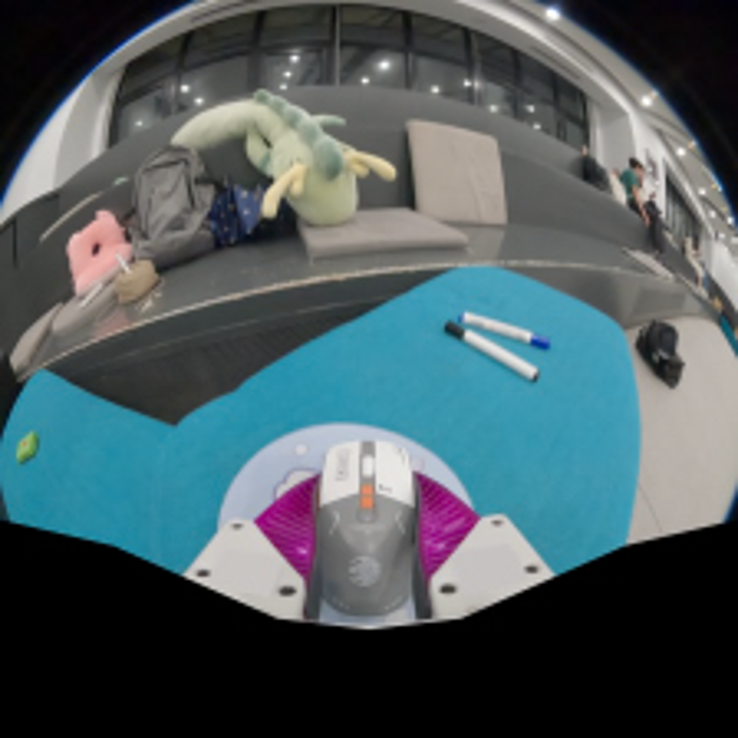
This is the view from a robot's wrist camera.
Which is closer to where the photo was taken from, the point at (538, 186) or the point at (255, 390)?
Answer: the point at (255, 390)
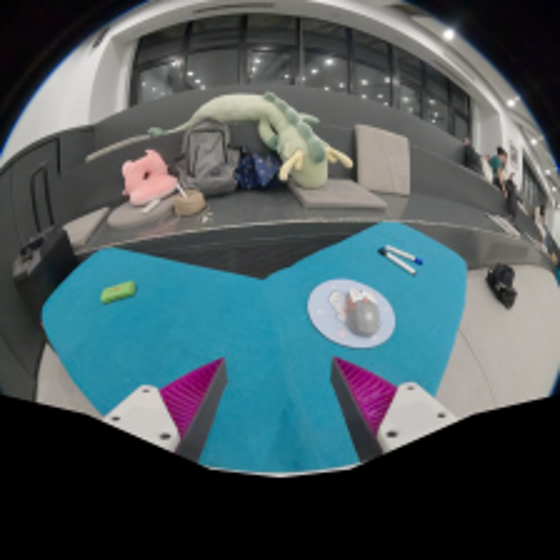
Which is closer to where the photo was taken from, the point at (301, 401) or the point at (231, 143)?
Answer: the point at (301, 401)
